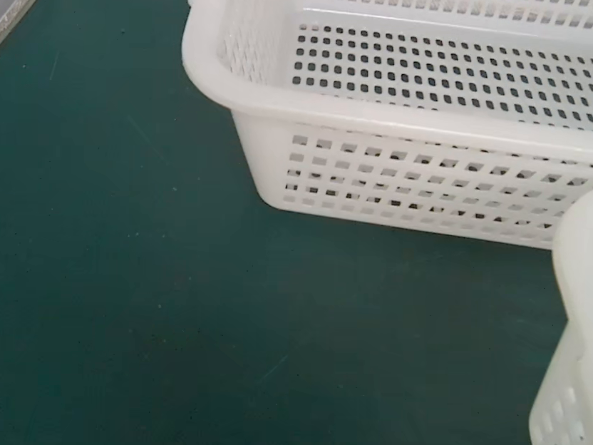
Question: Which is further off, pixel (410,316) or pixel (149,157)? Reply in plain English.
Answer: It's pixel (149,157).

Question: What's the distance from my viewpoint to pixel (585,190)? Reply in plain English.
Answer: Depth: 21.6 centimeters.

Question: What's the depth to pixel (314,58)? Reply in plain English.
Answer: Depth: 35.9 centimeters.

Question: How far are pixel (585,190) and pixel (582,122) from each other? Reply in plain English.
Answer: About 15.9 centimeters apart.

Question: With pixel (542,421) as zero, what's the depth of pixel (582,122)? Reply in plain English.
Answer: It's 14.7 centimeters farther away.

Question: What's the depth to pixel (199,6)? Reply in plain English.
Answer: Pixel (199,6) sits about 20.6 centimeters away.

